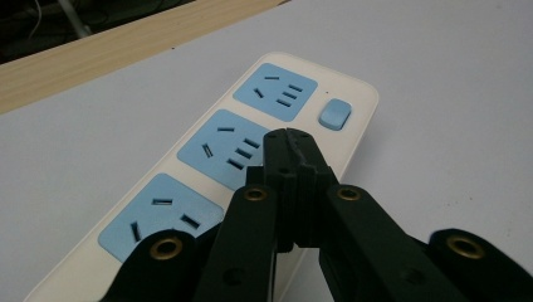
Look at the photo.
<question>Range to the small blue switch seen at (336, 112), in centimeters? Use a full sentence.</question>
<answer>The depth of the small blue switch seen at (336, 112) is 13 centimeters.</answer>
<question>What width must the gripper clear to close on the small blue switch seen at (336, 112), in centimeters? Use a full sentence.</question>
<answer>To grasp the small blue switch seen at (336, 112), the gripper must open about 1 centimeter.</answer>
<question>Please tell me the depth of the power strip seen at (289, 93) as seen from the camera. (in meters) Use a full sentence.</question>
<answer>Looking through the camera, the power strip seen at (289, 93) is about 0.14 meters away.</answer>
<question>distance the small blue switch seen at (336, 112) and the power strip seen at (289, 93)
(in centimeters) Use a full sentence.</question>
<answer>The distance from the small blue switch seen at (336, 112) to the power strip seen at (289, 93) is 3 centimeters.</answer>
